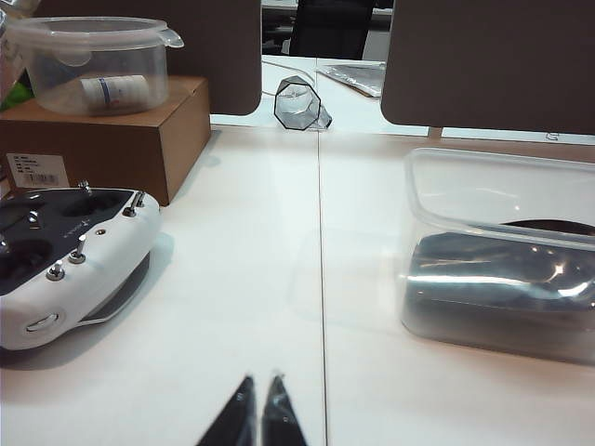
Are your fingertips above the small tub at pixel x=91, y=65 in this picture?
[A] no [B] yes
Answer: A
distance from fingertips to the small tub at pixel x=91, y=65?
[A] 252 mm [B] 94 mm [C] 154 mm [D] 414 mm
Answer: D
